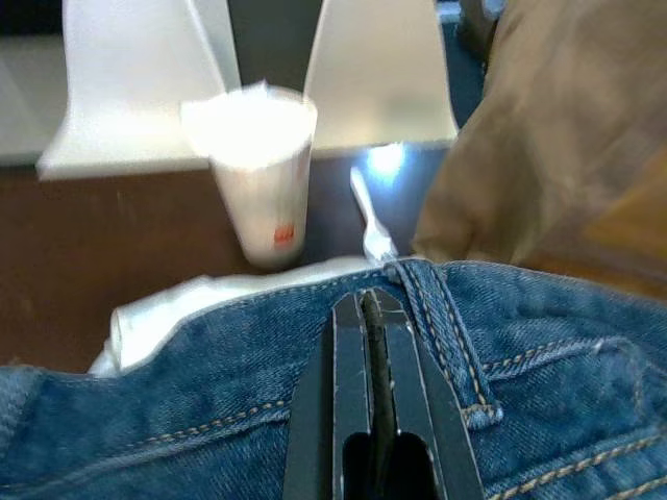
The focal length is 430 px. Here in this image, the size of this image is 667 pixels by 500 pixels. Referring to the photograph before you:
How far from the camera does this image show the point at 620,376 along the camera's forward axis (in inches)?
4.47

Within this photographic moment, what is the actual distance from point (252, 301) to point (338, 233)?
0.280m

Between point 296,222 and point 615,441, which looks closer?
point 615,441

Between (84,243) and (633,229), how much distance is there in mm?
422

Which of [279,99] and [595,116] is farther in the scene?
[279,99]

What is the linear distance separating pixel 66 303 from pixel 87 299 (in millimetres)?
17

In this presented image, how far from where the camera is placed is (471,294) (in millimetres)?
135

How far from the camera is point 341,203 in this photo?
17.24 inches

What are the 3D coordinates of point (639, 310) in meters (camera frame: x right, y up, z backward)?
(0.099, -0.019, -0.138)

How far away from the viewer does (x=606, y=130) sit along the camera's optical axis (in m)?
0.158

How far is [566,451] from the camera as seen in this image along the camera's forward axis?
0.098 m

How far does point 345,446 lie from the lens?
6.4 centimetres

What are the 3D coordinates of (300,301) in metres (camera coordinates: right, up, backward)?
(-0.011, -0.015, -0.131)

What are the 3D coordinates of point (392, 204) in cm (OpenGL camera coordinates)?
(5.7, 4.9, -43.6)

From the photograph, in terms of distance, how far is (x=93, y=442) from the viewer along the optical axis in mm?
113

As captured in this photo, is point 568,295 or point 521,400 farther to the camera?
point 568,295

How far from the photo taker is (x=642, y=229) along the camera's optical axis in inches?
7.28

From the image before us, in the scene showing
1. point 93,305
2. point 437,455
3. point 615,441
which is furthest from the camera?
point 93,305

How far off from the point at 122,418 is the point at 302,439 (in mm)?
75

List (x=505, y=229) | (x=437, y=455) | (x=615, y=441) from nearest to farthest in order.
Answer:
1. (x=437, y=455)
2. (x=615, y=441)
3. (x=505, y=229)

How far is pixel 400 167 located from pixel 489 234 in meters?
0.205

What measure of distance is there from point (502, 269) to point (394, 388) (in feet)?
0.298

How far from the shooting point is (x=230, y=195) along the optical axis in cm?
32.2
